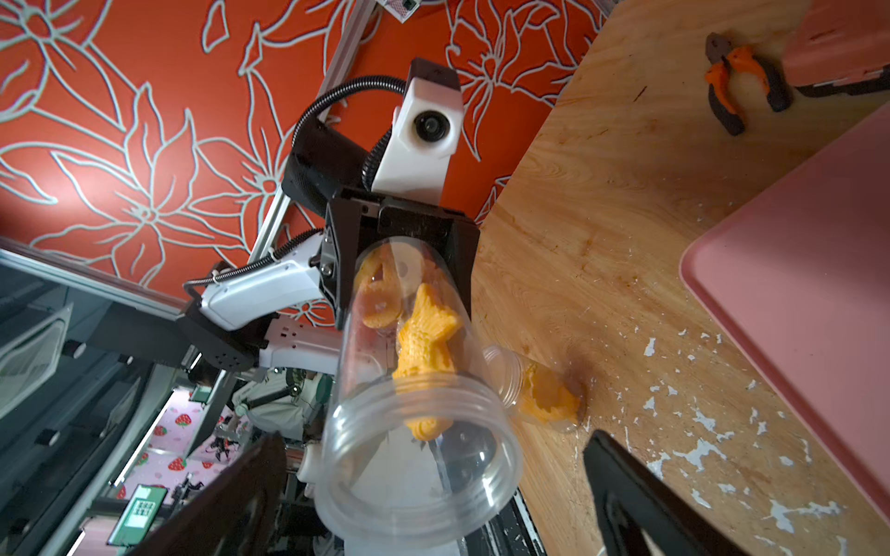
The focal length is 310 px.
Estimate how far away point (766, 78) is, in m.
0.322
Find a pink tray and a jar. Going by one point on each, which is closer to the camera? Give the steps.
Pink tray: pixel (786, 273), depth ~ 25.9 cm
Jar: pixel (542, 396), depth ~ 34.0 cm
Depths: 25.9 < 34.0
Closer to the camera: pink tray
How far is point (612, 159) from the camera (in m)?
0.479
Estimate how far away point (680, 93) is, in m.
0.420
